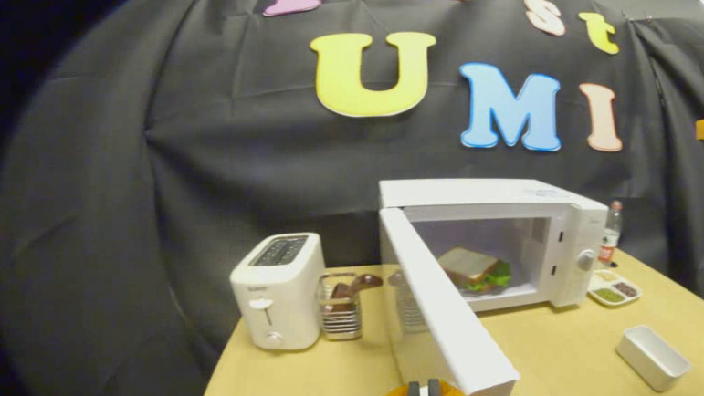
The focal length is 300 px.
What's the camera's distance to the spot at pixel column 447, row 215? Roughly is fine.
The spot at pixel column 447, row 215 sits about 476 mm away.
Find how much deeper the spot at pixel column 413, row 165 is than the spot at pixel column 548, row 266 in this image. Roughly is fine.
The gap is 301 mm.
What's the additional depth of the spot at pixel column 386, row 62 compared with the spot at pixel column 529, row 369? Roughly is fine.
Just about 428 mm.
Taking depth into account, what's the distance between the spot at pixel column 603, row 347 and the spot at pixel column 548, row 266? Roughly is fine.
Straight line: 233 mm.
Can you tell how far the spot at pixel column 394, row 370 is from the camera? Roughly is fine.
395 mm.
